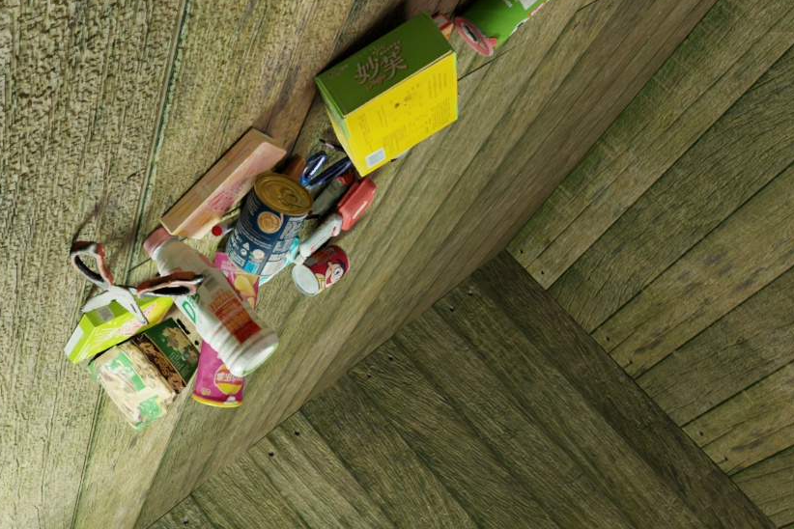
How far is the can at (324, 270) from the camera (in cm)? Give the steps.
Edges: (296, 286), (345, 253)
Actual span ~ 11.1 cm
Apparent span = sqrt((345 - 296)**2 + (286 - 253)**2) = 59 px
Focal length ~ 890 px
Distance = focal length * actual span / apparent span = 890 * 11.1 / 59 = 167.4 cm
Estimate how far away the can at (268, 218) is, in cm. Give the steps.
Edges: (289, 176), (244, 271)
Actual span ~ 12.9 cm
Apparent span = sqrt((289 - 244)**2 + (271 - 176)**2) = 105 px
Distance = focal length * actual span / apparent span = 890 * 12.9 / 105 = 109.3 cm
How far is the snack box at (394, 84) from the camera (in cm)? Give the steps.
Edges: (334, 130), (456, 56)
Actual span ~ 18.0 cm
Apparent span = sqrt((456 - 334)**2 + (130 - 56)**2) = 143 px
Distance = focal length * actual span / apparent span = 890 * 18.0 / 143 = 112.0 cm
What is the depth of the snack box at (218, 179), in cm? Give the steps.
Edges: (173, 235), (271, 137)
Actual span ~ 16.5 cm
Apparent span = sqrt((271 - 173)**2 + (235 - 137)**2) = 139 px
Distance = focal length * actual span / apparent span = 890 * 16.5 / 139 = 105.6 cm
